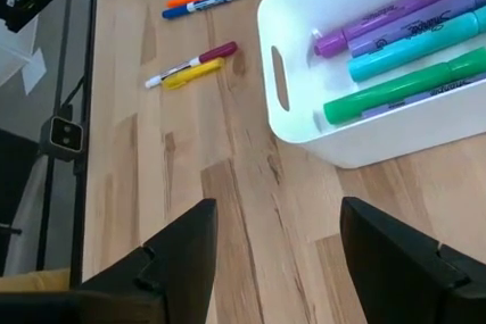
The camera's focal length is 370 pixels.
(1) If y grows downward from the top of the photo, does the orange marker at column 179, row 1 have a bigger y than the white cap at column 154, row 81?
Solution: No
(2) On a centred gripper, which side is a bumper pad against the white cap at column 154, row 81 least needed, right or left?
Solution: Right
